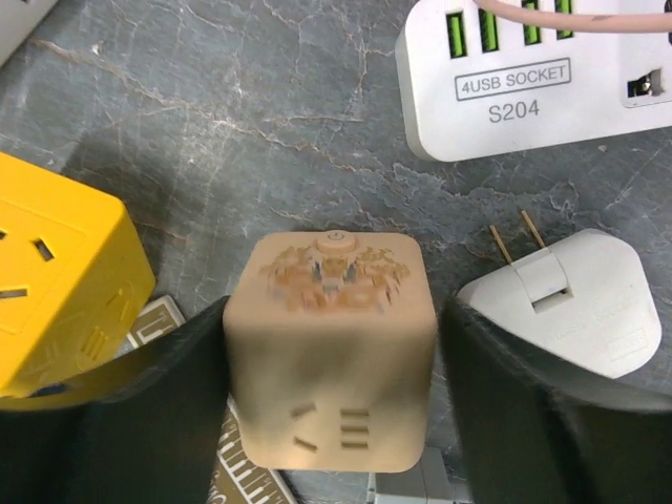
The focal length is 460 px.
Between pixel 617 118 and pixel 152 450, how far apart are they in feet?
0.492

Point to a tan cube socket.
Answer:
(330, 348)

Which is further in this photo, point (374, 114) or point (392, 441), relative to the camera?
point (374, 114)

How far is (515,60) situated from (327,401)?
0.111 meters

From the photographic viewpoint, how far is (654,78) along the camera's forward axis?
0.132 m

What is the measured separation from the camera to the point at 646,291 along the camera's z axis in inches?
6.16

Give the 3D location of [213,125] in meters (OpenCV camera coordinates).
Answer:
(-0.046, -0.047, 0.171)

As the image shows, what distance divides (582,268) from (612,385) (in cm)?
8.9

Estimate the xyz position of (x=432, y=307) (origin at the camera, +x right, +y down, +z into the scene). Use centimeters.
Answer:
(2.4, 1.4, 11.4)

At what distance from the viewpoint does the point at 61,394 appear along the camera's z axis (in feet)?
0.239

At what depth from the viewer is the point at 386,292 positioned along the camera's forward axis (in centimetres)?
11.6

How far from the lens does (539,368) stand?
8.6cm

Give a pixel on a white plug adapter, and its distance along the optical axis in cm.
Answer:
(568, 299), 15.8 cm

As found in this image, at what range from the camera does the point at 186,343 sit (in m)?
0.102

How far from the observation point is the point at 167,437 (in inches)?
3.46

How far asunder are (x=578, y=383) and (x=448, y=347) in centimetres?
5.7

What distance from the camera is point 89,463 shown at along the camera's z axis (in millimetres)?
62

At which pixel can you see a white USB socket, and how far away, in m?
(585, 74), 0.132 m

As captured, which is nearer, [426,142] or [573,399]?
[573,399]

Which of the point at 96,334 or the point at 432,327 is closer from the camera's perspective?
the point at 432,327
